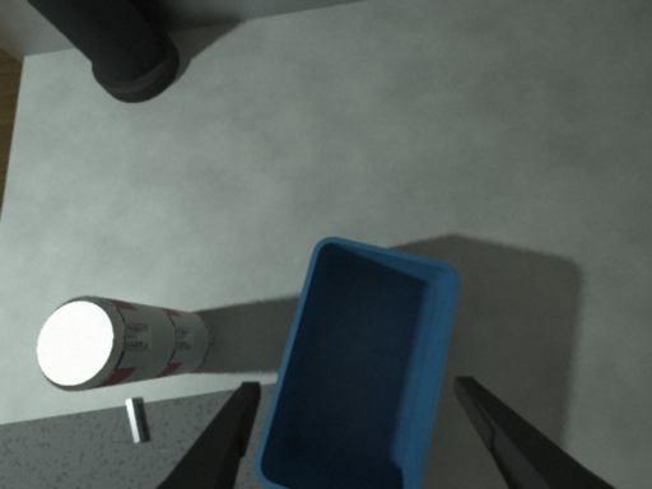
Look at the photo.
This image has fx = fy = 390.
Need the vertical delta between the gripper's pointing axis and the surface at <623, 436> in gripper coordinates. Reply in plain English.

The gripper-frame vertical offset from the gripper line to the surface at <623, 436> comes out to 11.7 centimeters down.

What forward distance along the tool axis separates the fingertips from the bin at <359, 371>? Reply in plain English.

In the gripper's forward direction, the gap from the tips to the bin measures 16.5 centimeters.

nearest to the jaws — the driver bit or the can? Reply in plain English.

Comparing the driver bit with the can, the fingertips are nearer to the can.

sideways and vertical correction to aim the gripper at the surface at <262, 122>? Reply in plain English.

You point straight at the surface at <262, 122> after moving 7.3 centimeters to the left and 12.5 centimeters up.

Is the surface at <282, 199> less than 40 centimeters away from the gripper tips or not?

Yes

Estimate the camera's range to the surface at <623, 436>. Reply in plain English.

The camera depth at the surface at <623, 436> is 28.8 centimeters.

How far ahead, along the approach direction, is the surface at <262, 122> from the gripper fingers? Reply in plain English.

Depth-wise, along the approach, the surface at <262, 122> lies in front of the fingers by 28.0 centimeters.

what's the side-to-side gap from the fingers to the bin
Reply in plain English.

The left-right offset of the bin with respect to the end effector is 1.8 centimeters to the right.

